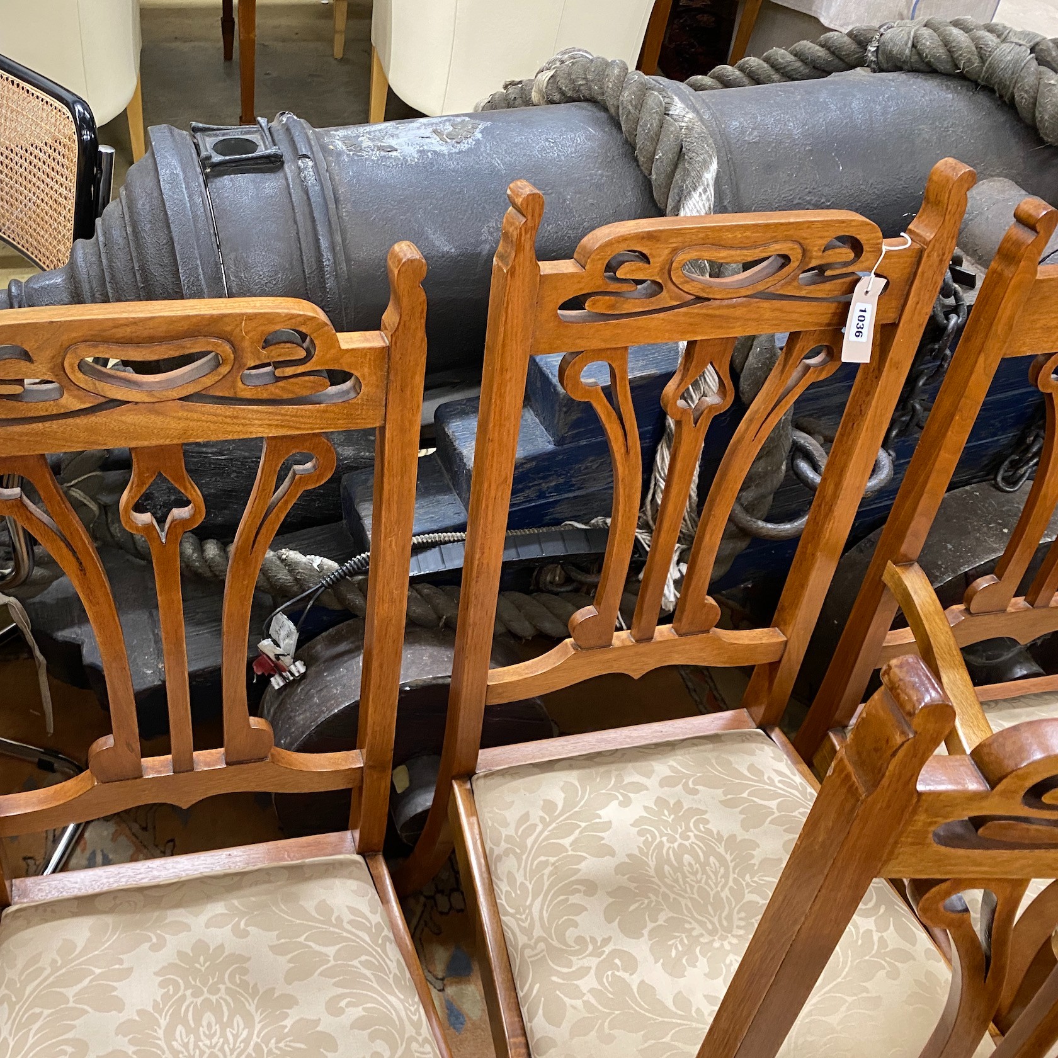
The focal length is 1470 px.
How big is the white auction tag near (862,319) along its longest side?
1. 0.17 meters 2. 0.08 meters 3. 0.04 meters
2

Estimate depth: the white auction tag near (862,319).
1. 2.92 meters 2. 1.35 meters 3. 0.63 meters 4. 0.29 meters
2

